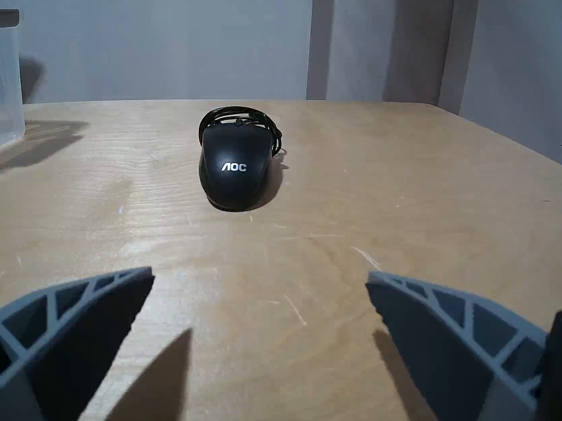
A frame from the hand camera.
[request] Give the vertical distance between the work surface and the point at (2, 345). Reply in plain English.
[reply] Its height is 0.059 m.
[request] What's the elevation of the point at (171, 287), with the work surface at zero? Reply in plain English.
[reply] It's 0.000 m up.
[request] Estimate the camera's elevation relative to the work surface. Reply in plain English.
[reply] The camera is at 0.119 m.
